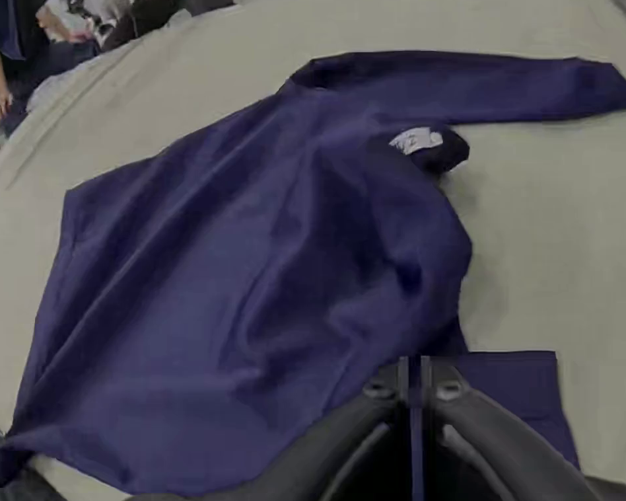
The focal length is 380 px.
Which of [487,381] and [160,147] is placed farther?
[160,147]

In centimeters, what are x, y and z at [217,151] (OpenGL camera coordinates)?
(-12.4, 12.0, -46.0)

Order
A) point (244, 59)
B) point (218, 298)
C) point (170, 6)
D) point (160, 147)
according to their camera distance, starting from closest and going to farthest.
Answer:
point (218, 298) < point (160, 147) < point (244, 59) < point (170, 6)

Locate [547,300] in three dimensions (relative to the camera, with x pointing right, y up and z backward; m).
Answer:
(0.169, -0.042, -0.239)

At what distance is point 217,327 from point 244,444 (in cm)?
13.6

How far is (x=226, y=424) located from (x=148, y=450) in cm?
6.0

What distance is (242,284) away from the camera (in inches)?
12.89

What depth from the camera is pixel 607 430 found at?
0.570 ft

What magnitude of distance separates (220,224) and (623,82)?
485 mm

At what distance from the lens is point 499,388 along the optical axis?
199 millimetres

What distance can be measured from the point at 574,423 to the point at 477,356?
0.082 metres

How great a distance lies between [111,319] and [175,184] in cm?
18.2

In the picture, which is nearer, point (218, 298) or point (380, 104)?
point (218, 298)

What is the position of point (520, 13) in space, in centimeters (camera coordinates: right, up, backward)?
(33.5, 40.5, -48.1)

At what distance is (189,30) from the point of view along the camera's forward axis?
0.984 meters

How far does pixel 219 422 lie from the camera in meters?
0.203

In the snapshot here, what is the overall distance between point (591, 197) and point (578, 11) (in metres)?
0.456

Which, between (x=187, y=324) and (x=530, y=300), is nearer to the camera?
(x=530, y=300)

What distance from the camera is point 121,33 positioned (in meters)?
1.286

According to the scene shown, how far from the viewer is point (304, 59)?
0.575 metres

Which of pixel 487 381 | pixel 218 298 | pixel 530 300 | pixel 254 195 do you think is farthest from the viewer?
pixel 254 195

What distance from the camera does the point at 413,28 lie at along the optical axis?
1.773 feet

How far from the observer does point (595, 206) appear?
0.258 metres
